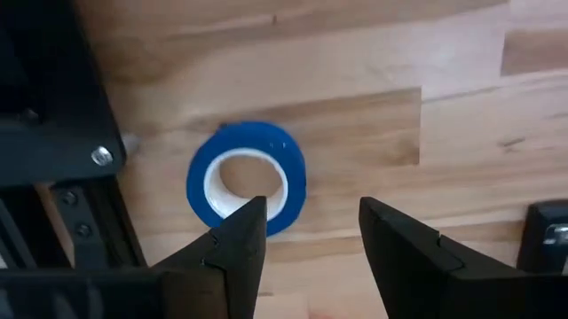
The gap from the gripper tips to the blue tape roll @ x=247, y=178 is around 7cm.
